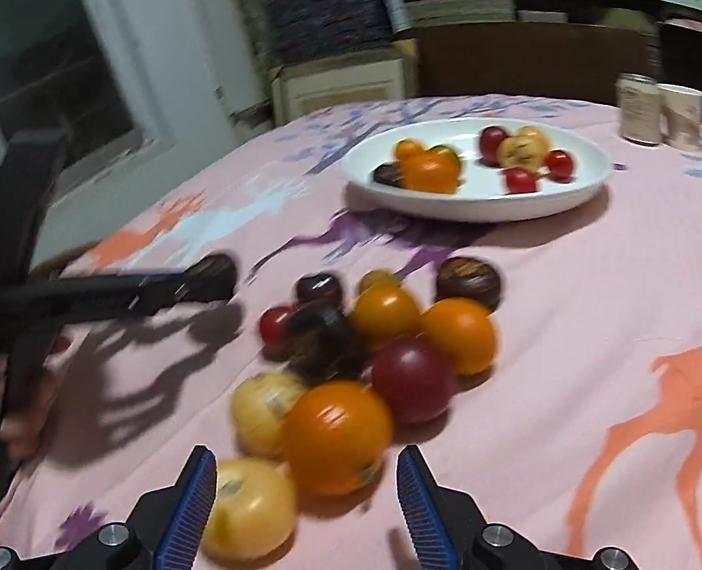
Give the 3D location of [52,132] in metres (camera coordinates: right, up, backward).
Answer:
(-0.142, 0.083, -0.158)

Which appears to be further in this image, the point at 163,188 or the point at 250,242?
the point at 163,188

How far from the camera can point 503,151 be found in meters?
0.362

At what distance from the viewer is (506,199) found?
26.6 cm

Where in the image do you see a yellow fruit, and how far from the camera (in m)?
(248, 518), 0.125 m

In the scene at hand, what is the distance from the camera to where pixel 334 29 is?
1524 millimetres

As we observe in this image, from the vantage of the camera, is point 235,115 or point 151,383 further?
point 235,115

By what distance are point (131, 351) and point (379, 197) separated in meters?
0.222

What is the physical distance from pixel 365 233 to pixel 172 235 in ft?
0.736

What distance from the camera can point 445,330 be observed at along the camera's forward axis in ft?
0.620

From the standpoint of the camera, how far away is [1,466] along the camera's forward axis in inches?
6.28

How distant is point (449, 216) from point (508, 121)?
240 millimetres

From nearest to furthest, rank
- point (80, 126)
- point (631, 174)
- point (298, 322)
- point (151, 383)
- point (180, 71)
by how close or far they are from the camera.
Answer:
1. point (298, 322)
2. point (151, 383)
3. point (631, 174)
4. point (80, 126)
5. point (180, 71)

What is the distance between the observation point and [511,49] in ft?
3.856

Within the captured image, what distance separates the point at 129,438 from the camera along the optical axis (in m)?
0.200

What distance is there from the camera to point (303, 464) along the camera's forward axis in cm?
14.4

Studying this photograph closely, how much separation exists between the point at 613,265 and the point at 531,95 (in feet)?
4.104

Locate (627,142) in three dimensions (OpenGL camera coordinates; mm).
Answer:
(370, 204, -446)
